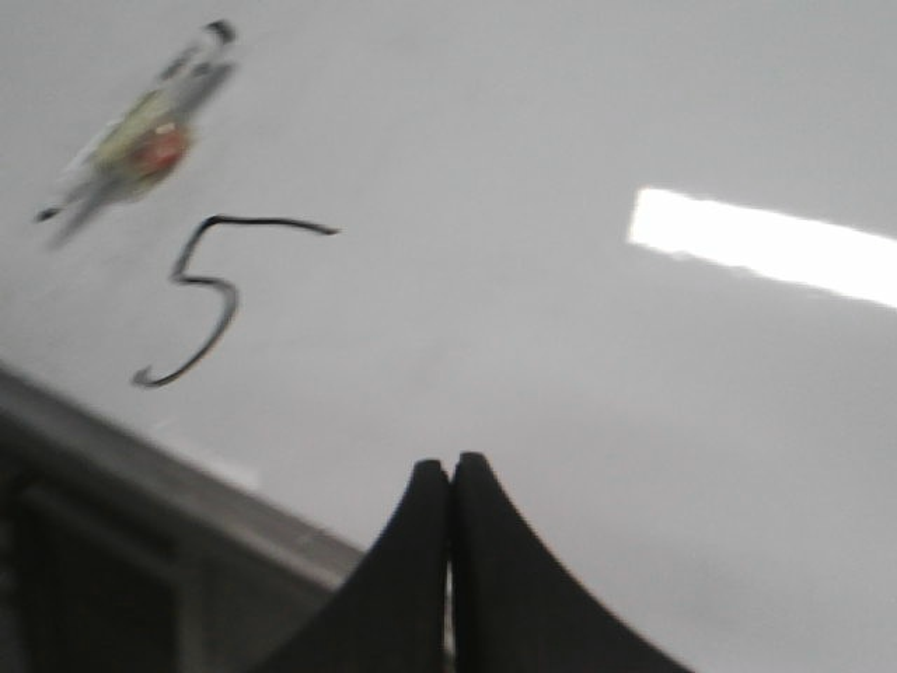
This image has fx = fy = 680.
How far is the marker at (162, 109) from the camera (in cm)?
37.3
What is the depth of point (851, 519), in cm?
23.9
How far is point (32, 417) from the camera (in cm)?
33.1
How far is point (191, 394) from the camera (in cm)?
32.0
